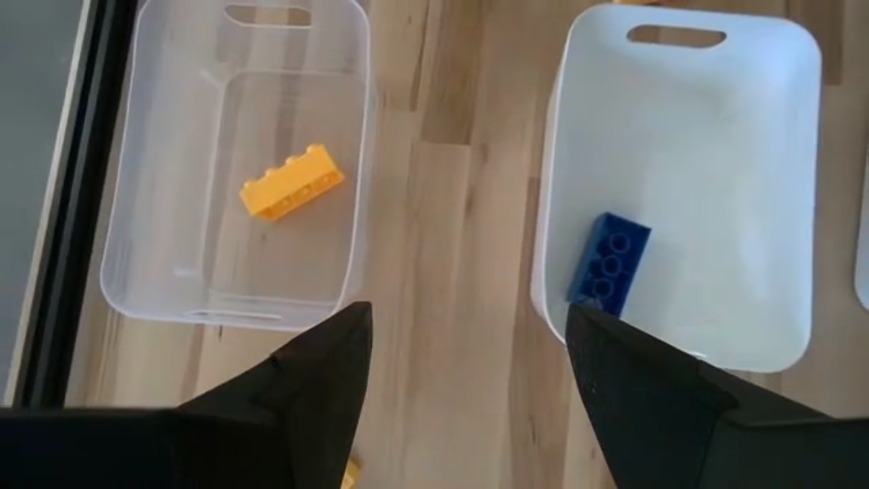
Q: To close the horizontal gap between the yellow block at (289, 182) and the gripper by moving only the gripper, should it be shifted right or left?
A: left
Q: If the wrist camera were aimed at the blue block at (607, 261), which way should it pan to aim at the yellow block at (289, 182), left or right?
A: left
